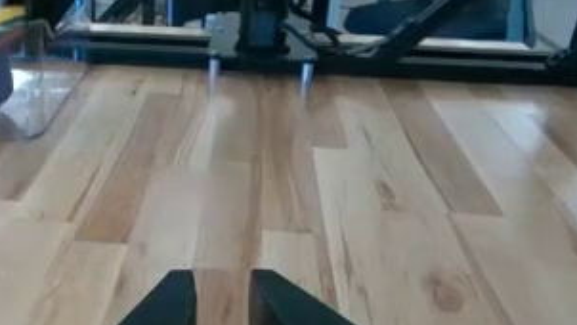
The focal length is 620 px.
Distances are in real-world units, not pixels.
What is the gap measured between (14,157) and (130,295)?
0.218 m

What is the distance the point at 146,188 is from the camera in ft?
1.564

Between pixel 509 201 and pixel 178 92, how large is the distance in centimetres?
34.8

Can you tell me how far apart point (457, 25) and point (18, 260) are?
25.50 inches

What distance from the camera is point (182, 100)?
0.655 metres

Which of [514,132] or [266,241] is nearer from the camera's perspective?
[266,241]

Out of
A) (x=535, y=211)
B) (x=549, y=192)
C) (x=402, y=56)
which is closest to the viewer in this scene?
(x=535, y=211)

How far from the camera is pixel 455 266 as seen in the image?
1.394 ft

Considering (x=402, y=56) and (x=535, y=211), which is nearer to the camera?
(x=535, y=211)

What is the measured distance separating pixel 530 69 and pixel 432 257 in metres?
0.435

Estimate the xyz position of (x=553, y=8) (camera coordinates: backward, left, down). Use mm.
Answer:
(-916, -345, -204)

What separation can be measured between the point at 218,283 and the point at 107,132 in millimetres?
248

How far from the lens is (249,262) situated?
402 millimetres

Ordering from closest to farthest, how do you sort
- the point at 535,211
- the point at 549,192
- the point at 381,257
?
the point at 381,257 < the point at 535,211 < the point at 549,192

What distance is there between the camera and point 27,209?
428 mm

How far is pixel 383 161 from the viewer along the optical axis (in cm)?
56.3

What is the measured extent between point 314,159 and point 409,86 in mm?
245

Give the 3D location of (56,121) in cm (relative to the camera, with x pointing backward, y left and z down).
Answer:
(-57.9, 22.7, -4.1)

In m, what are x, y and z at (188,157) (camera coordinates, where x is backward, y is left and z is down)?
(-0.531, 0.088, -0.004)

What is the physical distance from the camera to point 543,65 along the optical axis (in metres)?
0.794

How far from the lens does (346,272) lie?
40.6 cm

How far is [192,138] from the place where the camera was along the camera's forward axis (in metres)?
0.569
